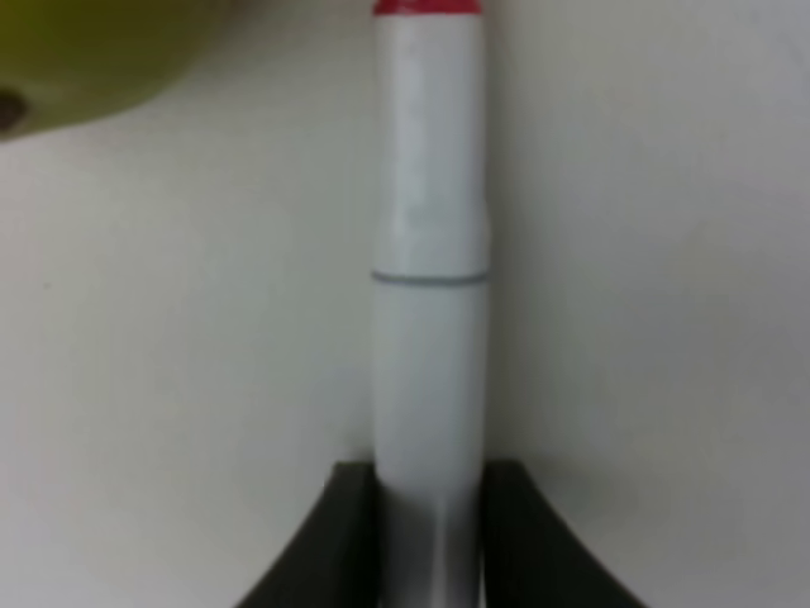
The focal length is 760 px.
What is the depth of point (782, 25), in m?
0.104
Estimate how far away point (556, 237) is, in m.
0.115
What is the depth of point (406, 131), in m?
0.100
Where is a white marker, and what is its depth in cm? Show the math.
Location: (432, 271)
Edges: (376, 304), (487, 304)
Apparent size = 487 - 376 = 111 px
Physical size ≈ 1.6 cm
Distance = focal length × physical size / apparent size = 760 × 1.6 / 111 = 11.0 cm
